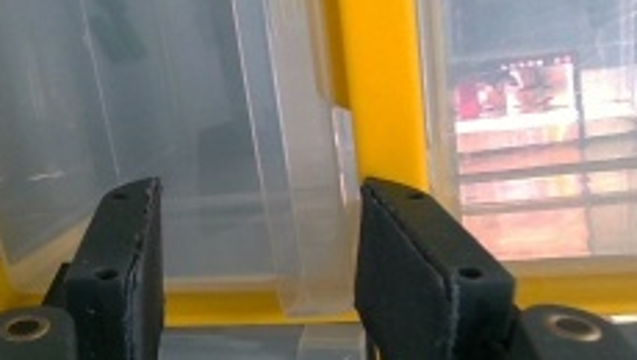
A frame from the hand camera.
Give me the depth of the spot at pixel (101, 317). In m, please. 0.066 m
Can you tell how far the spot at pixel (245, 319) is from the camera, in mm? 108 mm
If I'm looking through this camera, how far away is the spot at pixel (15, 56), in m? 0.100 m
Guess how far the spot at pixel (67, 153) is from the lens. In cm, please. 10.6 cm
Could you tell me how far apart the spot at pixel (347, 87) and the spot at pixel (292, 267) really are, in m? 0.032 m
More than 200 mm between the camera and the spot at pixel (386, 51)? No
